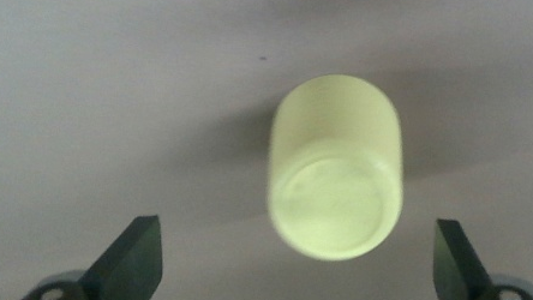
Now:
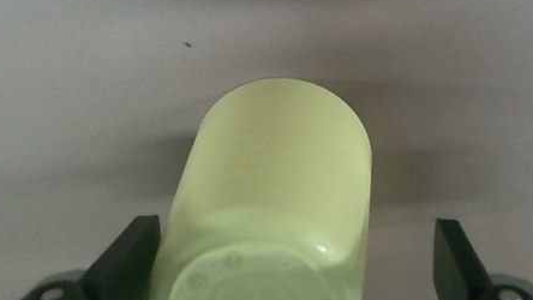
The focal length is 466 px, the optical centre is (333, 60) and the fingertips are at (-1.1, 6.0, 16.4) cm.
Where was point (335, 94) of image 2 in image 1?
[372, 84]
